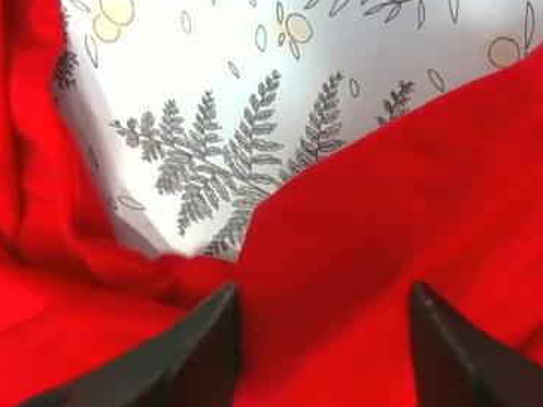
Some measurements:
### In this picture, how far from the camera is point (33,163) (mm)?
Depth: 184 millimetres.

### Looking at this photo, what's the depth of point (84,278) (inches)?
7.6 inches or so.

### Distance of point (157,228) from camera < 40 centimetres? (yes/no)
yes

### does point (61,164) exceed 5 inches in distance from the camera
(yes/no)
yes

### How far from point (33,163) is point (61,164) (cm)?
Somewhere around 1.3 centimetres.

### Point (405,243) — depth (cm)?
15.1 centimetres, roughly.

